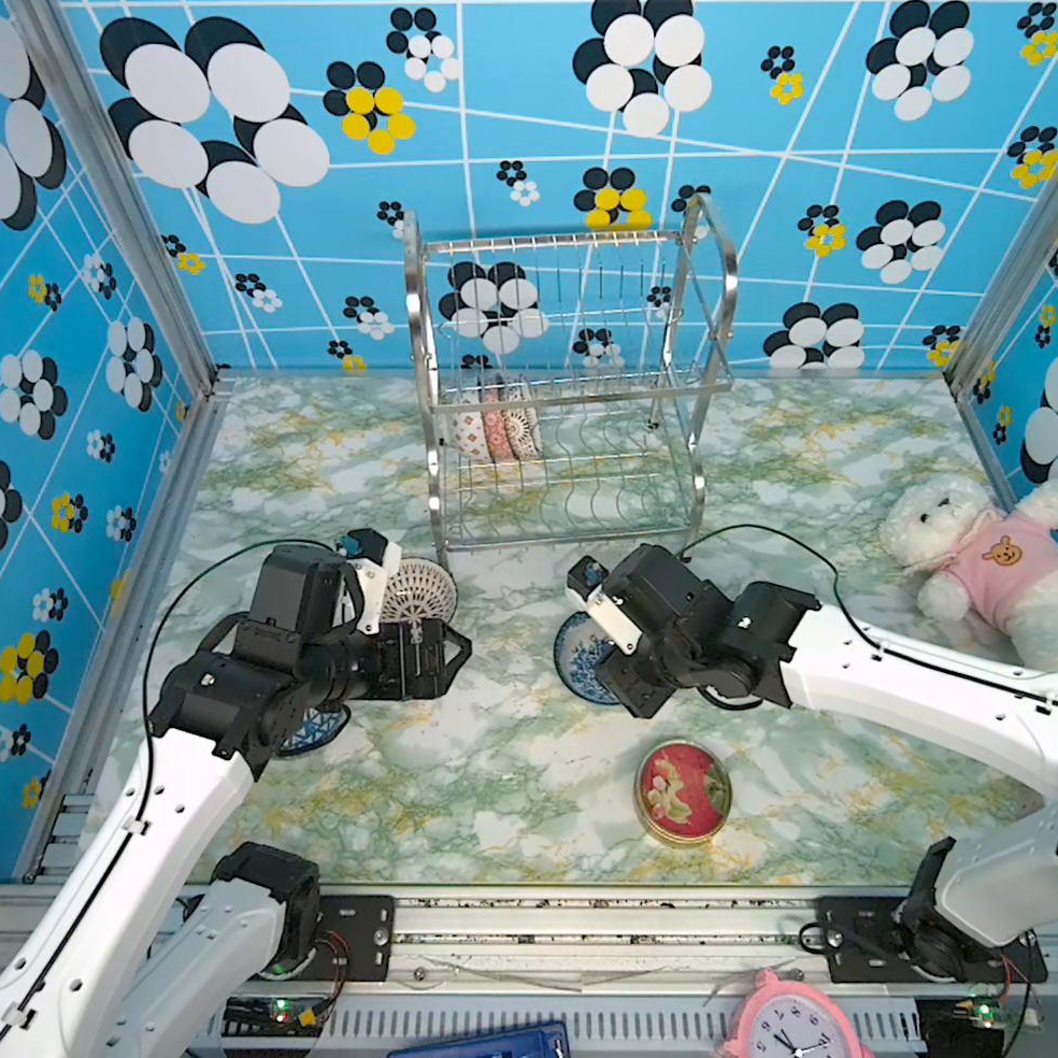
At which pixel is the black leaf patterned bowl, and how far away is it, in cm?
(500, 447), 100.2 cm
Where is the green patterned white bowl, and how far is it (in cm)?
(468, 426), 98.8 cm
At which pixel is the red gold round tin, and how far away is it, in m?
(684, 791), 0.806 m
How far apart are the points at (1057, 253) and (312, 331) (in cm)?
104.7
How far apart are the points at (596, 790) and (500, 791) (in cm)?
10.2
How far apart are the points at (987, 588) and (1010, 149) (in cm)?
53.8
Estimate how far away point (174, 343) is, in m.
1.20
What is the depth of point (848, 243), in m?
1.09
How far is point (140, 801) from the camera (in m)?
0.47
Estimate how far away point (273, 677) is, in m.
0.54
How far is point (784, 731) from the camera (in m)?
0.88
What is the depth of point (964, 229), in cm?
106.4
